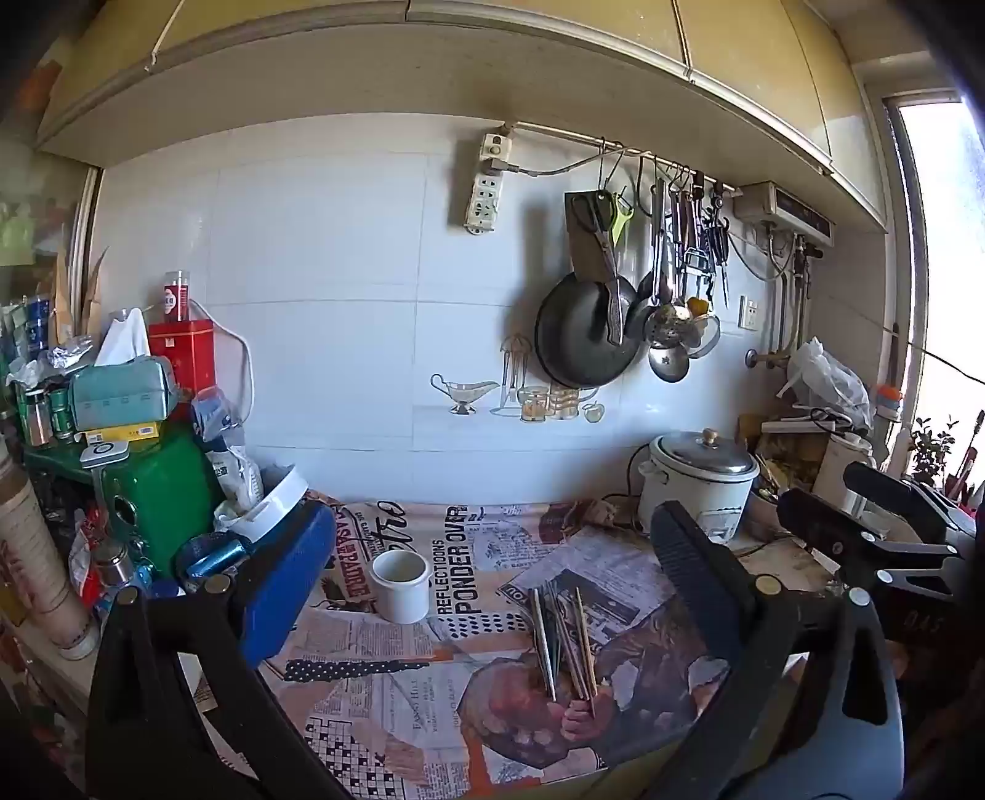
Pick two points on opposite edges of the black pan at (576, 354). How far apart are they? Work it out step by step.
Actual size ≈ 15.1 cm
Edges: (539, 359), (606, 317)
Size in the image = √((606 − 539)² + (359 − 317)²) = 79 px
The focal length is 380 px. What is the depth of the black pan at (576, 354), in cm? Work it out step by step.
Depth = focal length × actual size ÷ size in the image = 380 × 15.1 ÷ 79 = 72.6 cm
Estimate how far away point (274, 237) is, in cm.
58.8
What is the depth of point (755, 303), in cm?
82.6
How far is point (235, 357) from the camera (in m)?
0.624
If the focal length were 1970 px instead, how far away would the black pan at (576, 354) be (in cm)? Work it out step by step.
Depth = focal length × actual size ÷ size in the image = 1970 × 15.1 ÷ 79 = 376.5 cm
